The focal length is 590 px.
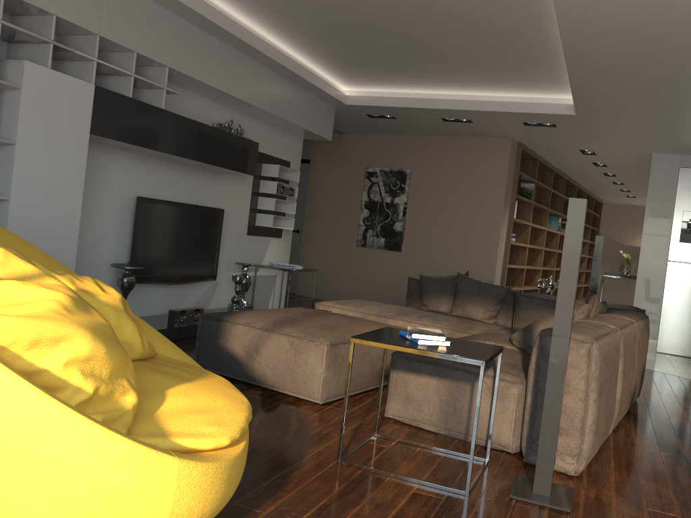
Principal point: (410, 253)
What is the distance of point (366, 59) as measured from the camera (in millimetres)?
5651

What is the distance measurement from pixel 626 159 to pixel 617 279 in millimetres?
6334

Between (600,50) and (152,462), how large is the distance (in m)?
3.89

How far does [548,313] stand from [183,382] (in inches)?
137

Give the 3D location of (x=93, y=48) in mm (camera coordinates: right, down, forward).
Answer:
(-2055, -1328, 3847)

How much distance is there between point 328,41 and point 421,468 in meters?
3.93

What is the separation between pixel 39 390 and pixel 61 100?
303 centimetres

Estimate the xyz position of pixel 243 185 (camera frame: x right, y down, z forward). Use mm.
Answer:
(-1740, -707, 6169)

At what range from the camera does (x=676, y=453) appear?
3350 millimetres

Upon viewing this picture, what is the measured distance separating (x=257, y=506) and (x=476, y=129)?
5.95 meters

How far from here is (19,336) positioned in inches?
52.0

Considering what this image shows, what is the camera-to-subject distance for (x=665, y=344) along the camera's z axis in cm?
744

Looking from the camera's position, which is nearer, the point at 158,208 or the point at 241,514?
the point at 241,514

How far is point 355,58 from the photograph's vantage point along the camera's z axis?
5.67 metres

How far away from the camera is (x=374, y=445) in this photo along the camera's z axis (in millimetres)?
2892

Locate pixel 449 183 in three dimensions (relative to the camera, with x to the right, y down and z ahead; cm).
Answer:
(52, -94, 804)

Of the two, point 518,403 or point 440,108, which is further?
point 440,108

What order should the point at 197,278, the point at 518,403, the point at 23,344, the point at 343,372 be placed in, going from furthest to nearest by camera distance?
1. the point at 197,278
2. the point at 343,372
3. the point at 518,403
4. the point at 23,344

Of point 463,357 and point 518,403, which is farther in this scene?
point 518,403

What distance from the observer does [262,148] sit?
6427 mm

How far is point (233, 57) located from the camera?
17.0ft

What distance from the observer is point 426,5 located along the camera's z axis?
422 centimetres

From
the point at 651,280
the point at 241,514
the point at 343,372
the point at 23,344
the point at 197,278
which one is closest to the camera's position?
the point at 23,344
